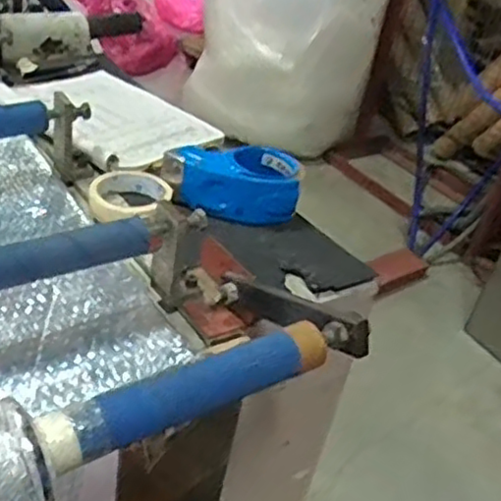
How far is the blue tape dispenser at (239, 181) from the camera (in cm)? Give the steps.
Endpoints: (160, 174), (300, 174)
True span ≈ 16.5 cm
Apparent span = 300 − 160 = 140 px
Focal length ≈ 690 px
Distance from the camera = focal length × true span / apparent span = 690 × 16.5 / 140 = 81.3 cm
